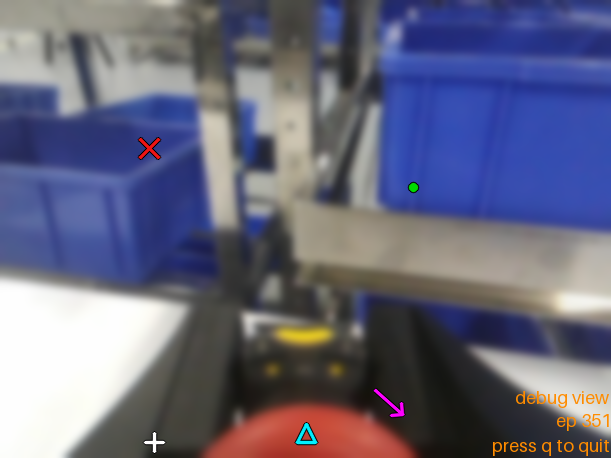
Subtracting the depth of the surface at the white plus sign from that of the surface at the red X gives 90 cm.
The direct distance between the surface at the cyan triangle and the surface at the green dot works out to 41 cm.
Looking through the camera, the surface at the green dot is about 46 cm away.
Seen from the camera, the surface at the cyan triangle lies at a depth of 7 cm.
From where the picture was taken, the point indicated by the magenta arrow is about 9 cm away.
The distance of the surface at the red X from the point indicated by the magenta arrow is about 97 cm.
